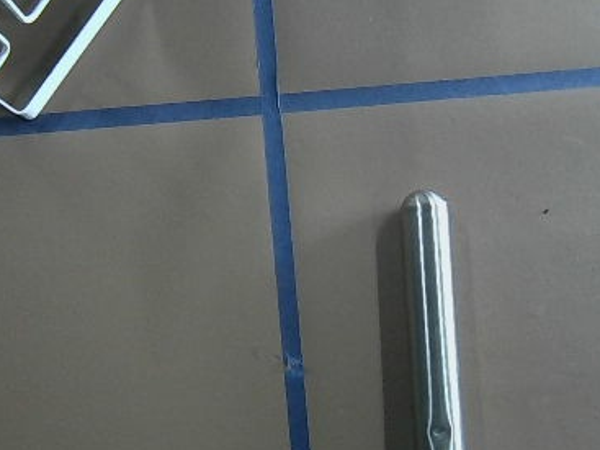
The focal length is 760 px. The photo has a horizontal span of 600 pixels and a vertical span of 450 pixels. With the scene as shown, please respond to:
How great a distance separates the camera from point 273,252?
388mm

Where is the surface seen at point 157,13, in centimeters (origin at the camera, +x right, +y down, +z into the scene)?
(-7.3, -10.7, 39.5)

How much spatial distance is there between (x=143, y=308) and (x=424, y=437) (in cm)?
15.4

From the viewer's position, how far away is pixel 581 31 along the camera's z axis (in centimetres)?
39.7

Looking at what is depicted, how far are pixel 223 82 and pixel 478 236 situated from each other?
0.500ft

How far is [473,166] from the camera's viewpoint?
0.39 m

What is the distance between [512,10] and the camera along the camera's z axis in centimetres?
39.8

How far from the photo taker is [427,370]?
0.37 meters

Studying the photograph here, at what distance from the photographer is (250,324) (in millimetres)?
385

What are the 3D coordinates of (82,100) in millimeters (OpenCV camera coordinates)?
(-111, -63, 392)

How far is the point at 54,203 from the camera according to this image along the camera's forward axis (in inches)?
15.27

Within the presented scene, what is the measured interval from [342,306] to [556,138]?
0.460 feet

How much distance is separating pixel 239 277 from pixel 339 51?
0.13 metres

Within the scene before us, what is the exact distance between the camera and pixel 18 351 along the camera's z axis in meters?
0.38

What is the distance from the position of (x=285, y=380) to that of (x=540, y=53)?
21.3cm

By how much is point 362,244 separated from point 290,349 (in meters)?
0.07

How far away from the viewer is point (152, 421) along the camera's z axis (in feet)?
1.25

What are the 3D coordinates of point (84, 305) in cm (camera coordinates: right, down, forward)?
(-10.9, 4.1, 38.4)
